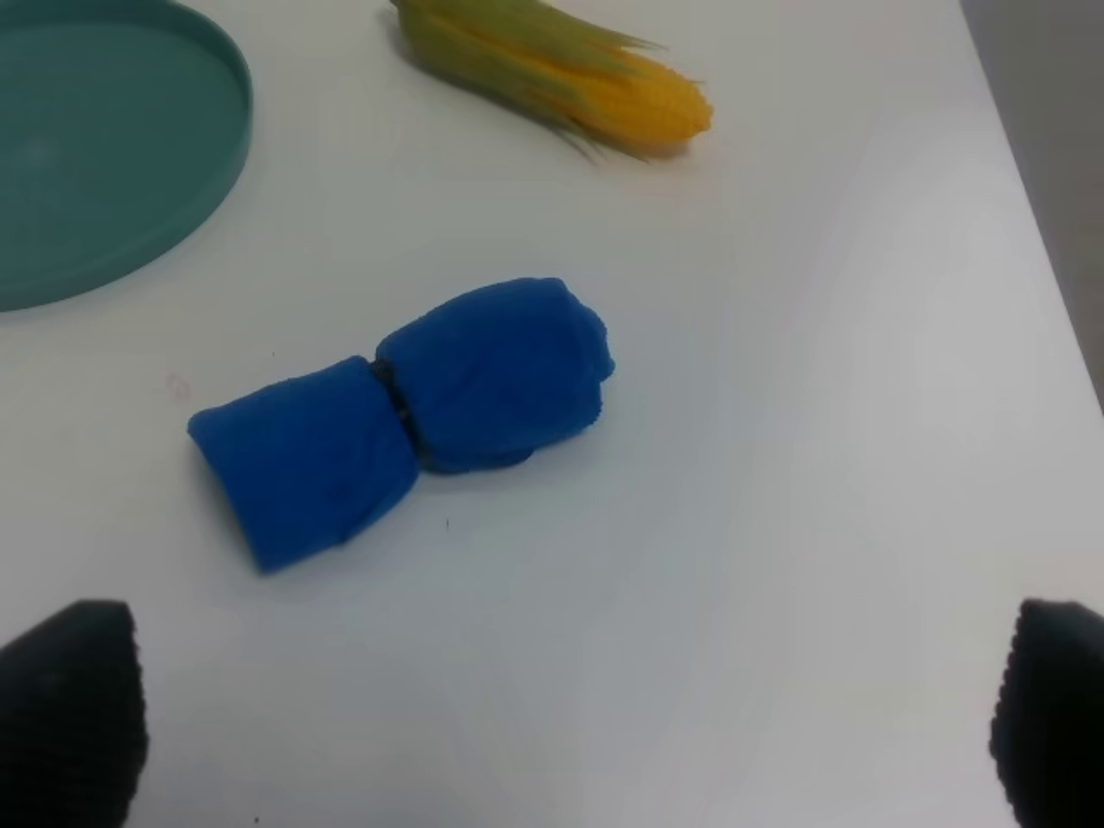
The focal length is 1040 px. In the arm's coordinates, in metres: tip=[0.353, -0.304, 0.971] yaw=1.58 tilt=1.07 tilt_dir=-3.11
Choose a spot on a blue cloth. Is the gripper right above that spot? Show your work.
Blue cloth: at (406, 416)
Where the gripper would land: below the image
Offset right in the image ≈ -0.064 m
Offset up in the image ≈ 0.195 m
Image right, in the arm's axes = (cos(yaw), sin(yaw)) = (cos(1.58), sin(1.58)) = (-0.009, 1.000)
Image up, in the arm's axes = (-sin(yaw), cos(yaw)) = (-1.000, -0.009)
Move = offset right · image right + offset up · image up = -0.064 · (-0.009, 1.000) + 0.195 · (-1.000, -0.009) = (-0.194, -0.066) m
Goal = tip + move = (0.353, -0.304) + (-0.194, -0.066) = (0.159, -0.370) m
Length of the move = √((-0.194)² + (-0.066)²) = 0.205 m
Lined up (within 0.02 m)? 0.205 ≥ 0.02, so no
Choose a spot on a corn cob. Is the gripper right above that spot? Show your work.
Corn cob: at (561, 78)
Where the gripper would land: below the image
Offset right in the image ≈ -0.002 m
Offset up in the image ≈ 0.394 m
Image right, in the arm's axes = (cos(yaw), sin(yaw)) = (cos(1.58), sin(1.58)) = (-0.009, 1.000)
Image up, in the arm's axes = (-sin(yaw), cos(yaw)) = (-1.000, -0.009)
Move = offset right · image right + offset up · image up = -0.002 · (-0.009, 1.000) + 0.394 · (-1.000, -0.009) = (-0.394, -0.006) m
Goal = tip + move = (0.353, -0.304) + (-0.394, -0.006) = (-0.041, -0.310) m
Length of the move = √((-0.394)² + (-0.006)²) = 0.394 m
Lined up (within 0.02 m)? 0.394 ≥ 0.02, so no
